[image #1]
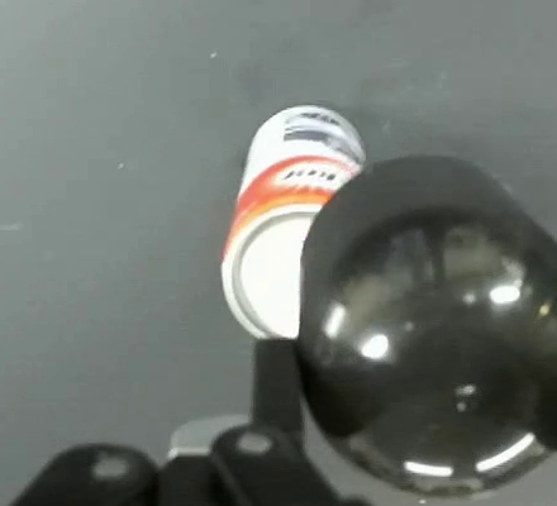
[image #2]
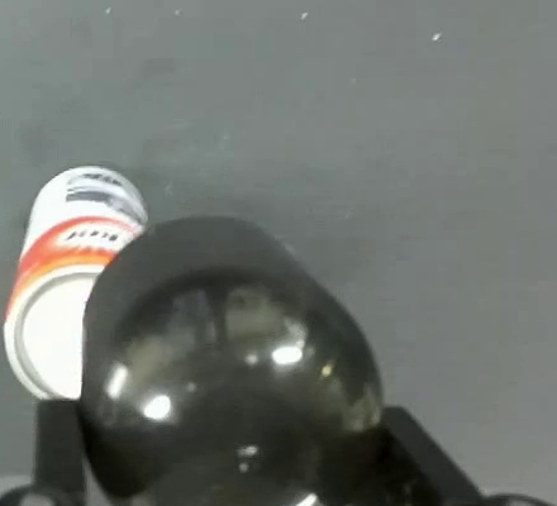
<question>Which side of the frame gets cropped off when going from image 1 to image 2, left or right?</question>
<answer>left</answer>
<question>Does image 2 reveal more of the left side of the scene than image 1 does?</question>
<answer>no</answer>
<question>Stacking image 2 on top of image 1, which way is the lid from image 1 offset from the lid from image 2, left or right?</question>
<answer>right</answer>
